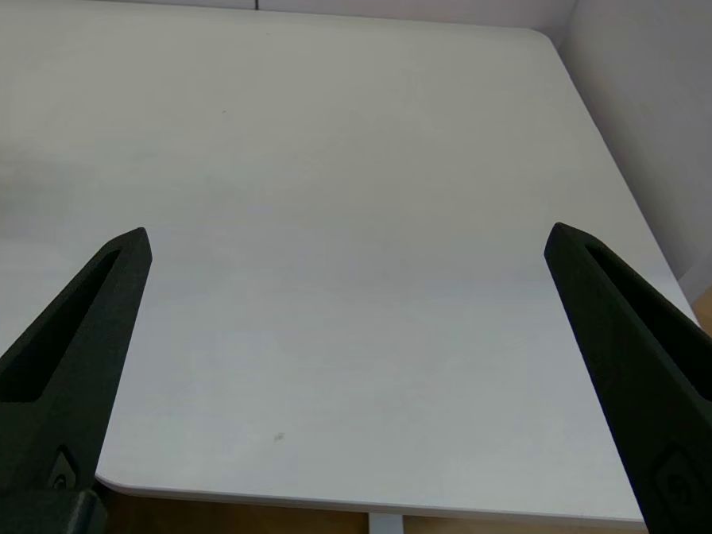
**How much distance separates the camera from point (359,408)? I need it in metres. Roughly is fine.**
0.32 m

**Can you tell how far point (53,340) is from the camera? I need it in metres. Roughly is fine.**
0.08 m

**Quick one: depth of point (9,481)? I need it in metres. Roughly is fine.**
0.06 m

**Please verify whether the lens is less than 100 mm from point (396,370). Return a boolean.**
False

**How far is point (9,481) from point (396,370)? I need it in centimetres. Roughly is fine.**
29 cm

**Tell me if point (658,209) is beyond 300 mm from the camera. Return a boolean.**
True

